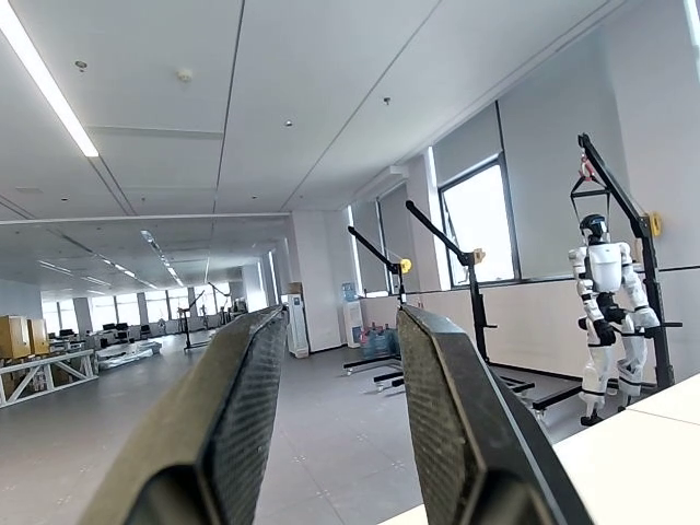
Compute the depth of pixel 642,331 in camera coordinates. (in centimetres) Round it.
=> Depth: 177 cm.
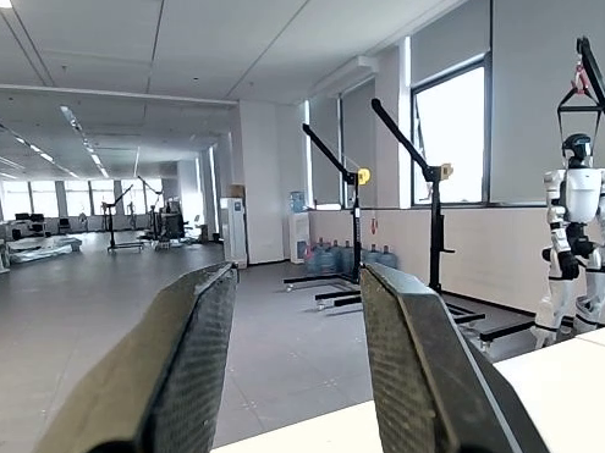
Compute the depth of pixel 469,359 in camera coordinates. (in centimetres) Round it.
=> Depth: 6 cm.
